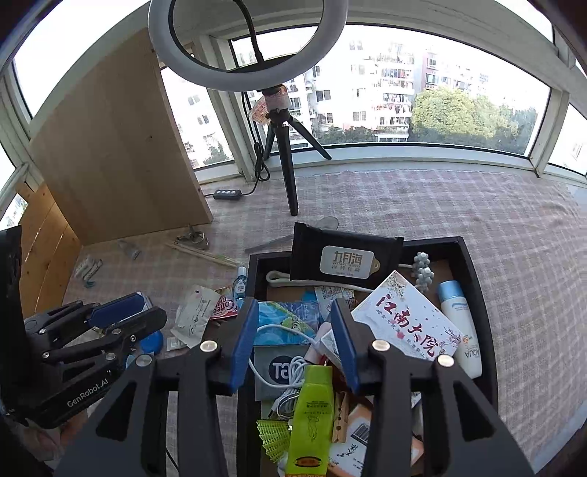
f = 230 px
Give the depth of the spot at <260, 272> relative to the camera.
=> 307 millimeters
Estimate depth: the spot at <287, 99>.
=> 278 millimeters
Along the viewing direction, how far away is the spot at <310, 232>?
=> 276 millimeters
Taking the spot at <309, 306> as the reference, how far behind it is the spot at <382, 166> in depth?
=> 158 millimeters
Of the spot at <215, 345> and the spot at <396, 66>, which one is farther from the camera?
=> The spot at <396, 66>
